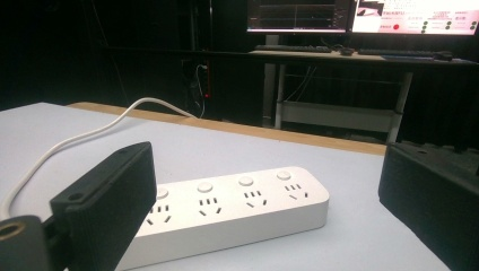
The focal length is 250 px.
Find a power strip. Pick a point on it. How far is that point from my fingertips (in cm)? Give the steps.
Where the fingertips would meet: at (258, 149), depth ≈ 11.2 cm
Power strip: at (218, 212), depth ≈ 21.0 cm
Ahead = object depth - fingertip depth = 21.0 - 11.2 = 9.8 cm
Right of the fingertips ≈ -2.6 cm
Down from the fingertips ≈ 6.0 cm
Distance = √(ahead² + right² + down²) = √(9.8² + (-2.6)² + 6.0²) = 11.8 cm
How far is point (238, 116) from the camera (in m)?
2.366
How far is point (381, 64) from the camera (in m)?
1.025
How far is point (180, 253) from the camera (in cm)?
20.0
